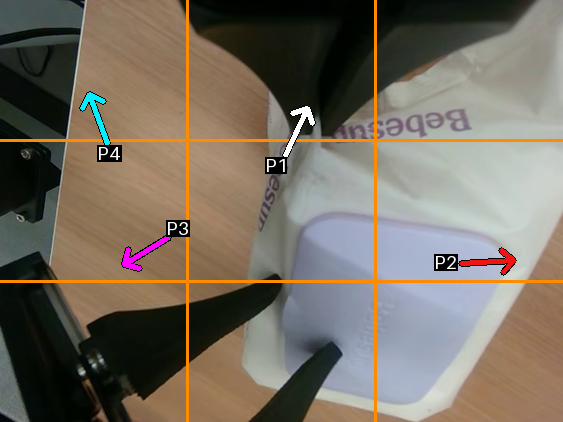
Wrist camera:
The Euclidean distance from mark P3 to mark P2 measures 28 cm.
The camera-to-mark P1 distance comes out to 10 cm.
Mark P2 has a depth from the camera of 12 cm.
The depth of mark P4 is 22 cm.
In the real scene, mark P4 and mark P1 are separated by 18 cm, point to point.
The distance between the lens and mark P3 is 29 cm.
